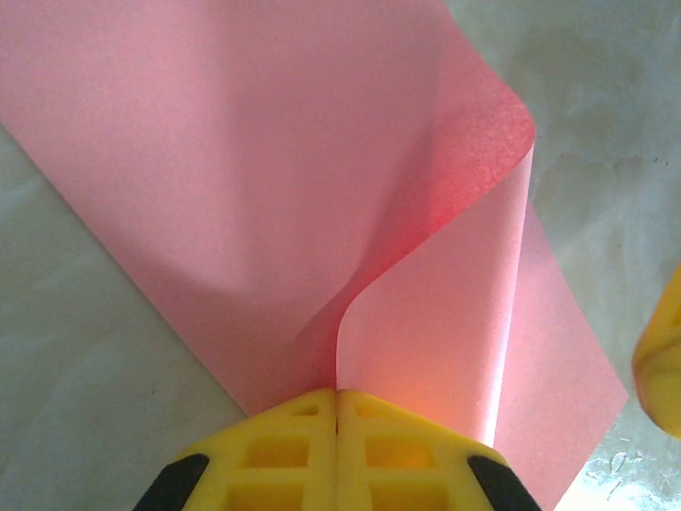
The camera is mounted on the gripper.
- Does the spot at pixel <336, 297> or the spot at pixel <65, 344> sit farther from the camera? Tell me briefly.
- My answer is the spot at pixel <336, 297>.
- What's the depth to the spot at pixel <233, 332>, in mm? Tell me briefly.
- Approximately 85 mm.
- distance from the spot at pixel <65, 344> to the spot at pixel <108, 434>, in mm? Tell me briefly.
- It comes to 18 mm.
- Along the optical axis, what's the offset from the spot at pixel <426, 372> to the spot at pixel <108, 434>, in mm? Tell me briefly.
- Looks like -26 mm.
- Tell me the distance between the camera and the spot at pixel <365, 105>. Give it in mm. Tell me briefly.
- Roughly 96 mm from the viewpoint.
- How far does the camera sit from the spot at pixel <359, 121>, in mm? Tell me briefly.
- Its depth is about 96 mm.
